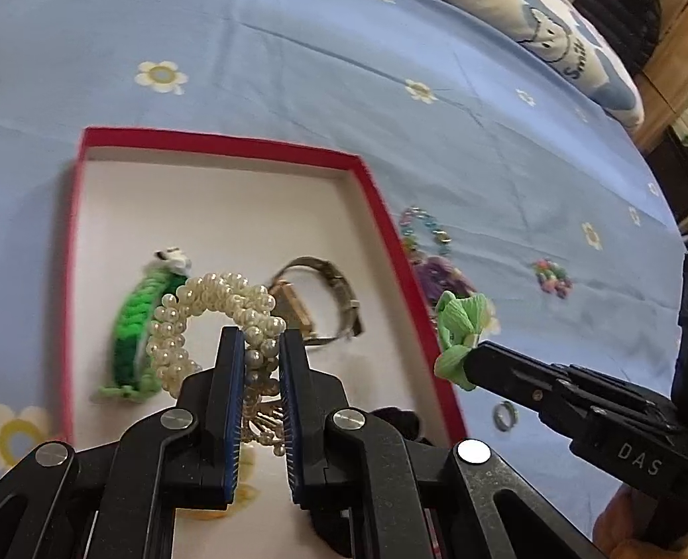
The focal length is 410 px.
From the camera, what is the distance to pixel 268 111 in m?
0.336

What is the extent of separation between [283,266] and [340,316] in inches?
1.96

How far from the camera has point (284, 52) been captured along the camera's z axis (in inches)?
15.41

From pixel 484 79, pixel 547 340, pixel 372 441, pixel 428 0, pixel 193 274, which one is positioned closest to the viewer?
pixel 372 441

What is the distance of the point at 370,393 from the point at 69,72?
0.342 meters

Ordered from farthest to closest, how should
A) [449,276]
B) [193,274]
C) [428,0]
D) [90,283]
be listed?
[428,0], [449,276], [193,274], [90,283]

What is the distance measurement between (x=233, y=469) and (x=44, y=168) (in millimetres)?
246

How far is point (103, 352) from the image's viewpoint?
0.181 m

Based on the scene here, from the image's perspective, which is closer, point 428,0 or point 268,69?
point 268,69

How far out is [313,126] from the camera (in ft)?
1.159

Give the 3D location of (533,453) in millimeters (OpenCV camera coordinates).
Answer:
(159, 141, 287)

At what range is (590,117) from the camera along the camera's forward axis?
899mm

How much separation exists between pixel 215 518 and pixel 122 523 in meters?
0.146

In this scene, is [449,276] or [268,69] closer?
[449,276]

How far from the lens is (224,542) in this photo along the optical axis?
166 millimetres

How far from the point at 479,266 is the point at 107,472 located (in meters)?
0.351

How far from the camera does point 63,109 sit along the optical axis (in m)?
0.235

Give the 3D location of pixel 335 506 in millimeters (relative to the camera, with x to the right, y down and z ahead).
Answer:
(0, 46, 74)

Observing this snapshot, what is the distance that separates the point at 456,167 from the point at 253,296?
0.356 meters

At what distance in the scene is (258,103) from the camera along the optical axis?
0.336m

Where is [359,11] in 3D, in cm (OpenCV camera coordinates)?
(4.3, -41.1, 54.2)

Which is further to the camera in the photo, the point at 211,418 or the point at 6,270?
the point at 6,270

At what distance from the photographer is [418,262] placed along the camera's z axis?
1.082 feet
